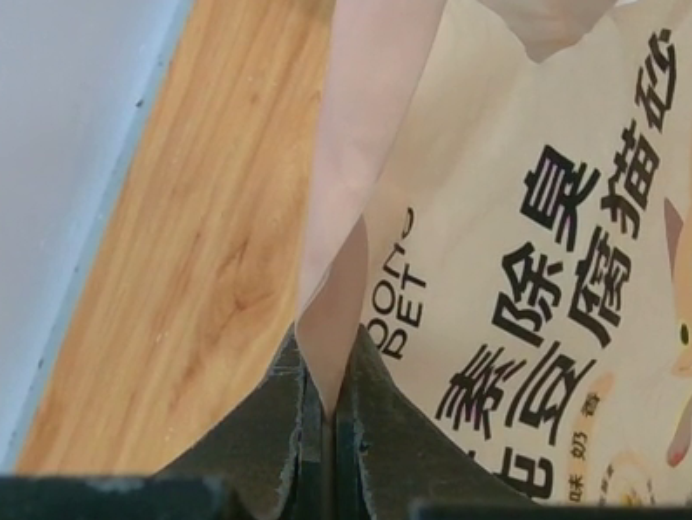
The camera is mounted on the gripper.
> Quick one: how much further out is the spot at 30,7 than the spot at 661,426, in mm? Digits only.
274
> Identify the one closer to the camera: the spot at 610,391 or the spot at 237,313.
spot at 610,391
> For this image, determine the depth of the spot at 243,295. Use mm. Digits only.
500
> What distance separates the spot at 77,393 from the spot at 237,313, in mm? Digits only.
163
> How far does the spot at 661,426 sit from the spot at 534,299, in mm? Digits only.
99
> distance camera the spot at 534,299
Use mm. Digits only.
177
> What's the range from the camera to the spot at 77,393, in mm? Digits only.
569
